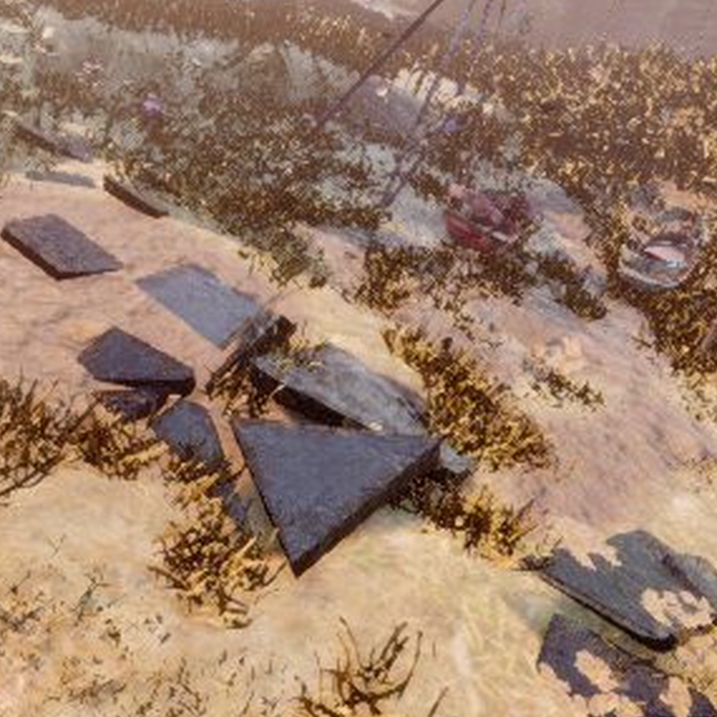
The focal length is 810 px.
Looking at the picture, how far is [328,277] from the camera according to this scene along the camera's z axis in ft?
37.2

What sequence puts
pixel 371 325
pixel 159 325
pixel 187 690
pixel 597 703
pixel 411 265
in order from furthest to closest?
pixel 411 265 > pixel 371 325 > pixel 159 325 > pixel 597 703 > pixel 187 690

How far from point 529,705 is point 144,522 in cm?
299

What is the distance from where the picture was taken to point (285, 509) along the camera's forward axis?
6517 millimetres

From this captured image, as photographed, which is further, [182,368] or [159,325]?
[159,325]

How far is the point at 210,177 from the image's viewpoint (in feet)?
45.0

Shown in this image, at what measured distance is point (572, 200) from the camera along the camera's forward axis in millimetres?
18456

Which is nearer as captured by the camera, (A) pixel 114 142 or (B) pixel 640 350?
(B) pixel 640 350

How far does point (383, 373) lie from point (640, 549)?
3198 mm

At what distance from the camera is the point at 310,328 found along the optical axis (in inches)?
388

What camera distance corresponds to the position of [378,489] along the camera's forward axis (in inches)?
267

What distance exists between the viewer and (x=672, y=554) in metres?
7.75

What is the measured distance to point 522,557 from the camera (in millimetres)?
7294

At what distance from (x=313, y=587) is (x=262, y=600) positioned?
0.44m

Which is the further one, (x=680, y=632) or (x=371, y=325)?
(x=371, y=325)

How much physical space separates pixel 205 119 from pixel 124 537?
41.4 feet

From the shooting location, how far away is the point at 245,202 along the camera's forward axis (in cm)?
1257

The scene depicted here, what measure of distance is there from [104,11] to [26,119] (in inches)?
274

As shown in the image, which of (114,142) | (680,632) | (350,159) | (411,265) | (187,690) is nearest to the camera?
(187,690)

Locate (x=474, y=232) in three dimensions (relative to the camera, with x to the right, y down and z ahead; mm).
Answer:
(1944, -2207, 13588)

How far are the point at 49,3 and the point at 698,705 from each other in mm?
19005

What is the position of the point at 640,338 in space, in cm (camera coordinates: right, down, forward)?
(448, -41, 1315)

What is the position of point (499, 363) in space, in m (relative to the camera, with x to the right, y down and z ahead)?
(1.86, -0.01, 10.92)
